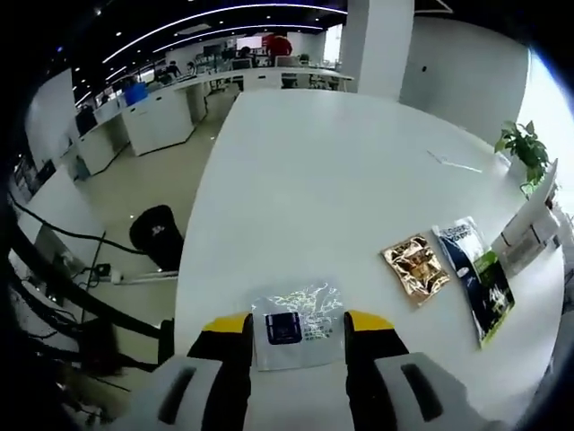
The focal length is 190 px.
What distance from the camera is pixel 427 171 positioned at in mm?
256

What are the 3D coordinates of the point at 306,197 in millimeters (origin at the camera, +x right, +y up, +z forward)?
(11, 31, 194)

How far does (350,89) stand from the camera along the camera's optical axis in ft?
6.34

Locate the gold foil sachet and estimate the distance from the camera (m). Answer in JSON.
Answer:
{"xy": [413, 268], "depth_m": 0.144}

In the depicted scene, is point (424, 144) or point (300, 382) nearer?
point (300, 382)

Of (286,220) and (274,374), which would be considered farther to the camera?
(286,220)

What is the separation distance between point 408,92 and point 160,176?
3.52 metres

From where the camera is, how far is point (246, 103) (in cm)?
44.5

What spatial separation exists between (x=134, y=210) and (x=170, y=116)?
4.138 feet

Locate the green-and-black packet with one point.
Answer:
(475, 280)

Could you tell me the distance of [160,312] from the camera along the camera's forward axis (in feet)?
2.44

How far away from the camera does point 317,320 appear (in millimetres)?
109

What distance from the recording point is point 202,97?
2.16m

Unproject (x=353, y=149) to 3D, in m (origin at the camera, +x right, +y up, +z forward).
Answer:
(0.092, 0.122, 0.271)

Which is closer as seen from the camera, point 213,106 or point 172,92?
point 172,92

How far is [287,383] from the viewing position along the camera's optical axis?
0.09 m

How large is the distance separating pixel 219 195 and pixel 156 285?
1.02 metres

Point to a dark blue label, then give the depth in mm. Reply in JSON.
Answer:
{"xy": [295, 323], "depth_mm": 105}

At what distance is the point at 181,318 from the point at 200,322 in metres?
0.02

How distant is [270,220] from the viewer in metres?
0.17
